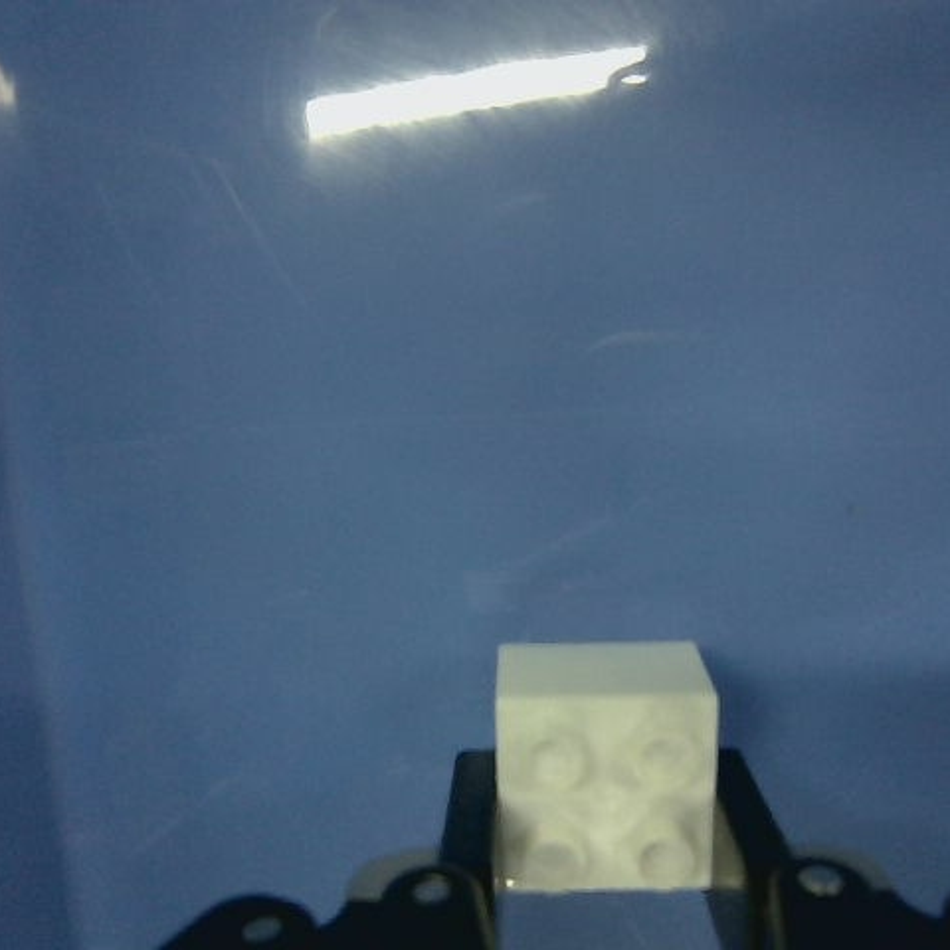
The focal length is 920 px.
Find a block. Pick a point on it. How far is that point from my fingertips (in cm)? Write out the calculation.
Where the fingertips would meet: pixel (598, 806), depth ≈ 16.0 cm
Block: pixel (608, 727), depth ≈ 13.0 cm
Ahead = object depth - fingertip depth = 13.0 - 16.0 = -3.0 cm
Right of the fingertips ≈ -0.1 cm
Down from the fingertips ≈ -2.2 cm
Straight-line distance = √(ahead² + right² + down²) = √((-3.0)² + (-0.1)² + (-2.2)²) = 3.7 cm
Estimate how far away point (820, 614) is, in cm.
15.6
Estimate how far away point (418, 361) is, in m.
0.161
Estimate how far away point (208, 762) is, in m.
0.176
